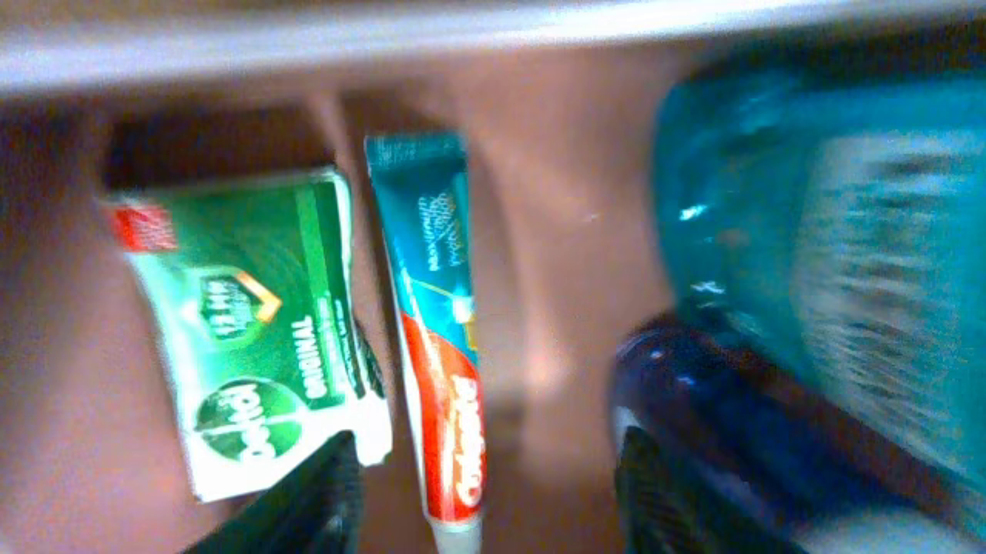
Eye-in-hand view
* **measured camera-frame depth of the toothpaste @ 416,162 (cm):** 13.7
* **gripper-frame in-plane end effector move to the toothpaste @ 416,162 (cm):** 2.0 to the left / 4.0 up
